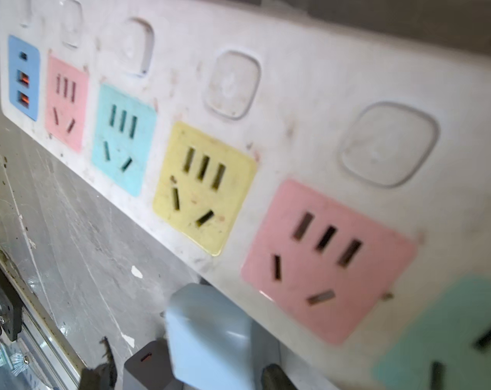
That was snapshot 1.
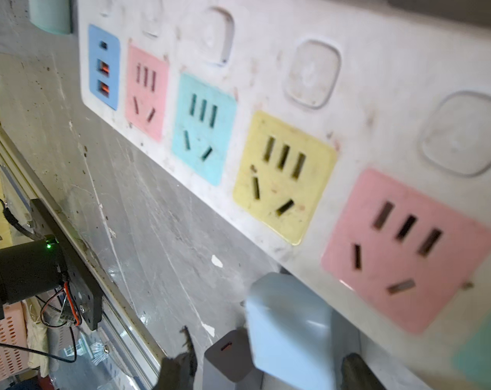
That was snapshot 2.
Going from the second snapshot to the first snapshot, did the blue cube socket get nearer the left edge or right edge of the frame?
left edge
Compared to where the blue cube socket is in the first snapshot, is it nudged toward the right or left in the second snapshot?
right
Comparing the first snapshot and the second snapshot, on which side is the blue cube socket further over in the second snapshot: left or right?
right
